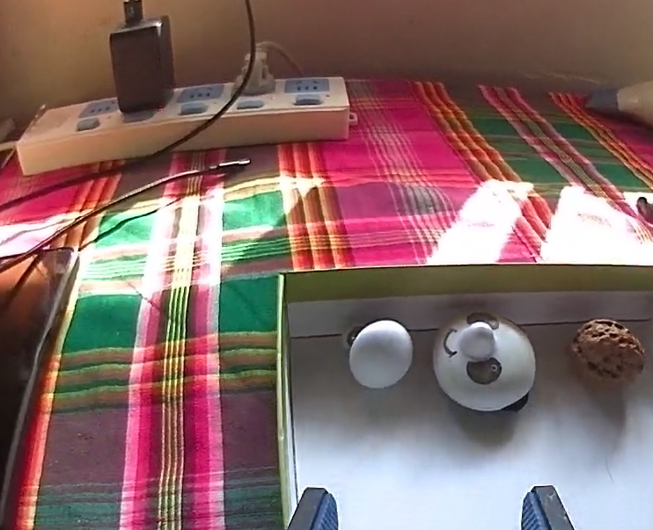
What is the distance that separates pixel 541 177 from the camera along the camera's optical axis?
354 mm

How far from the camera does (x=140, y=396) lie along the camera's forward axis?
0.20 meters

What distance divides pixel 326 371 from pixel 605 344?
4.35 inches

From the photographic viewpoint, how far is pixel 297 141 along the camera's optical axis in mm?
381

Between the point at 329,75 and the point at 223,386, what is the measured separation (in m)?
0.39

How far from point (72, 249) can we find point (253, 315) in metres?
0.11

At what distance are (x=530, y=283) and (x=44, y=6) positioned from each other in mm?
505

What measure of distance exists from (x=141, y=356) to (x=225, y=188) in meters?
0.14

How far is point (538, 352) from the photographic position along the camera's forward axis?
0.708 ft

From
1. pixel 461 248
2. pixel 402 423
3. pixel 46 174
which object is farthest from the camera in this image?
pixel 46 174

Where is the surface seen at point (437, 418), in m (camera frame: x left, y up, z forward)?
(-0.041, -0.057, 0.191)

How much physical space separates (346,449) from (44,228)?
24.2cm

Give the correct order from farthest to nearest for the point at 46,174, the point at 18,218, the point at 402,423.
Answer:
the point at 46,174 > the point at 18,218 > the point at 402,423

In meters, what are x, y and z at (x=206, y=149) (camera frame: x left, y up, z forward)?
(0.087, 0.084, 0.379)

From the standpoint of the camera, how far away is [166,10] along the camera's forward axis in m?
0.47

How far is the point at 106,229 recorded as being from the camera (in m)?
0.30

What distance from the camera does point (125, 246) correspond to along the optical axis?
0.29 meters

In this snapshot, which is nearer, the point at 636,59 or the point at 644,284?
the point at 644,284

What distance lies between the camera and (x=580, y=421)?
7.40 inches

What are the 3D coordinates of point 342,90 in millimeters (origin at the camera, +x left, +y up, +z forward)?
(-8, 133, 399)

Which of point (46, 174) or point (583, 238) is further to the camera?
point (46, 174)

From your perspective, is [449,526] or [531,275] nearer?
[449,526]

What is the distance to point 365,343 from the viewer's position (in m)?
0.19
